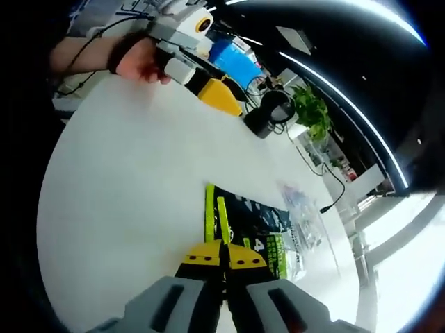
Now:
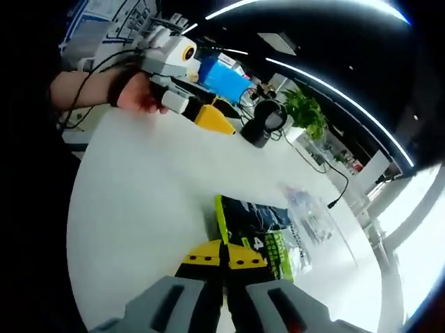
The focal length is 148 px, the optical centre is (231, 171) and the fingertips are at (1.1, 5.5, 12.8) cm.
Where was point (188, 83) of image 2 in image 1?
[196, 56]
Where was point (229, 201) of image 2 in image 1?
[225, 194]
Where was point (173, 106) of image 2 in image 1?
[177, 76]
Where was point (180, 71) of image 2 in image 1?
[190, 43]
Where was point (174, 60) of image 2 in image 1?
[187, 29]
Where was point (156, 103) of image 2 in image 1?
[159, 71]
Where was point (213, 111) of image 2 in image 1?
[221, 86]
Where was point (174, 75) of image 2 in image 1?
[183, 45]
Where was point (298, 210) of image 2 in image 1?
[293, 212]
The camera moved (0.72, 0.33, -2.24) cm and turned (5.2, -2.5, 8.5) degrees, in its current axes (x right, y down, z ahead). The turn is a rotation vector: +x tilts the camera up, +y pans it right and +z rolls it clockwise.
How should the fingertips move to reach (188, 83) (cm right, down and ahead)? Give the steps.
Same point in image 1: (196, 56)
Lens distortion: too large to triangulate
Depth by eye ≈ 20.6 cm
Right of the camera ≈ -7.2 cm
Down from the camera ≈ -14.6 cm
From the fingertips = (right, down, depth) − fingertips = (-7.2, -14.6, 20.6) − (1.1, 5.5, 12.8) = (-8.3, -20.1, 7.8) cm
If I closed now, would that point be between the fingertips? no
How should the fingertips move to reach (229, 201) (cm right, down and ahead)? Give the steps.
Same point in image 1: (225, 194)
Lens distortion: small
With the camera's turn undone = (225, 194) rotated by (-5.2, 2.5, -8.5) degrees = (236, 208)
Disparity in x = 236 − 229 = 7 px, too small to triangulate
Depth by eye ≈ 17.9 cm
Right of the camera = (x − centre x) × depth / focal length = (229 − 231) × 17.9 / 148 = -0.2 cm
Down from the camera = (y − centre y) × depth / focal length = (201 − 171) × 17.9 / 148 = 3.6 cm
From the fingertips = (right, down, depth) − fingertips = (-0.2, 3.6, 17.9) − (1.1, 5.5, 12.8) = (-1.3, -1.9, 5.1) cm
If I closed now, would that point be between the fingertips? no
